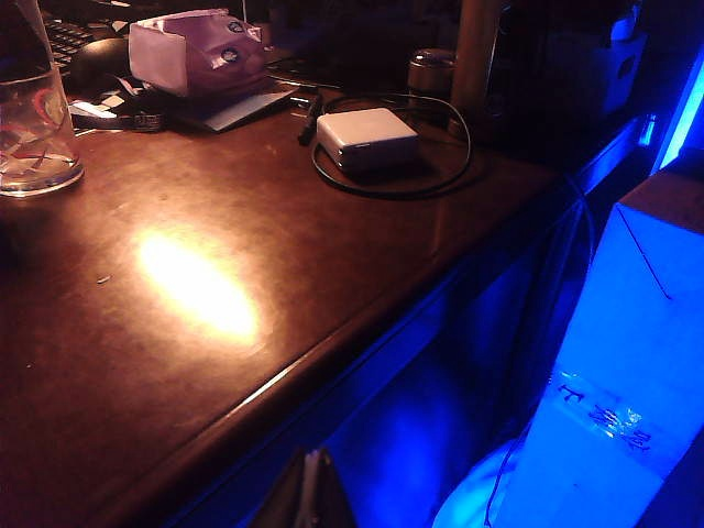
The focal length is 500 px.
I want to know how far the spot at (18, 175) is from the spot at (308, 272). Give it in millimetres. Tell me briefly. Roughly 258 millimetres.
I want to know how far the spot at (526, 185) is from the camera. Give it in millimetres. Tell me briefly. Around 449 millimetres.
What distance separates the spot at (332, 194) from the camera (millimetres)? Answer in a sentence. It's 426 millimetres away.
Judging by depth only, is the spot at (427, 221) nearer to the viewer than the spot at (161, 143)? Yes.
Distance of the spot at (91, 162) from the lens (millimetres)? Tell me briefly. Somewhere near 469 millimetres.
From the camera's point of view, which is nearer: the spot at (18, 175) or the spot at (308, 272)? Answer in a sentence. The spot at (308, 272) is closer.
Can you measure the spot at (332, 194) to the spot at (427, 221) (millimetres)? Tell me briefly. Approximately 87 millimetres.
